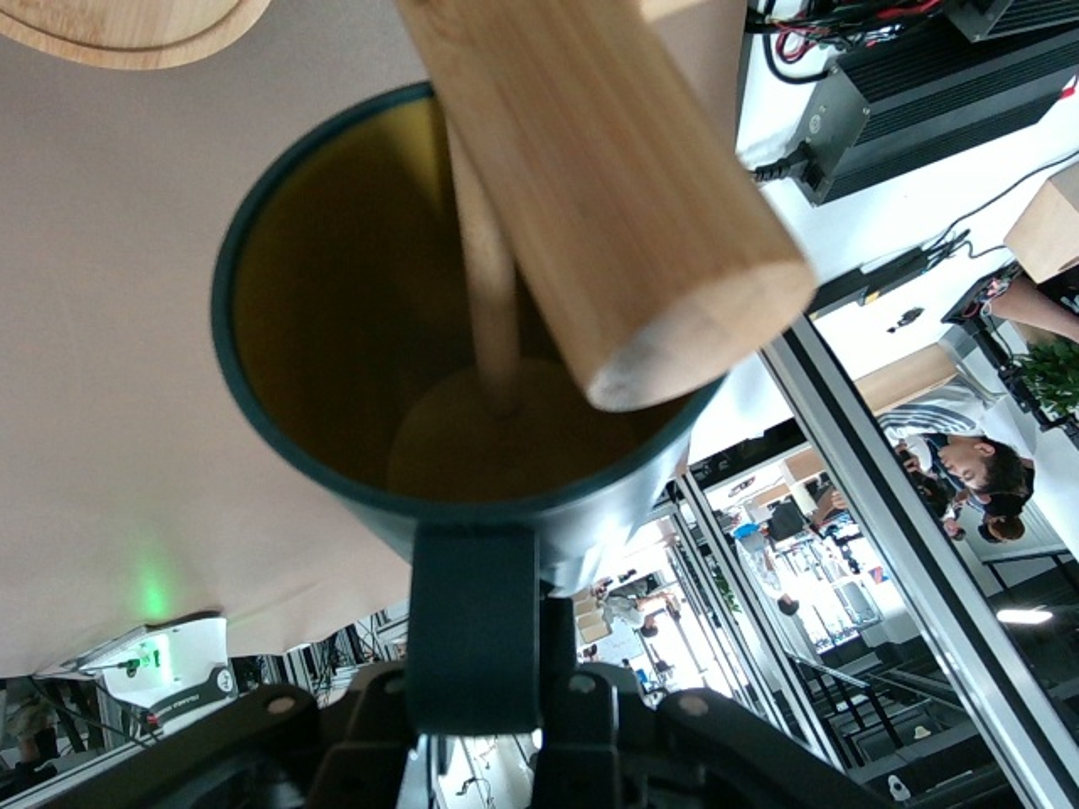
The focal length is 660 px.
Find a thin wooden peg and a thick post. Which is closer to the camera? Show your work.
Thin wooden peg: pixel (484, 272), depth ≈ 10.8 cm
Thick post: pixel (626, 187), depth ≈ 5.7 cm
Compare the depths: 5.7 < 10.8
Answer: thick post
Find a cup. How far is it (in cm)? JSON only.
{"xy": [403, 322], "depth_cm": 14.9}
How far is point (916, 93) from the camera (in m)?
0.50
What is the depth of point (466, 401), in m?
0.17
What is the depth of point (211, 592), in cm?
103.9
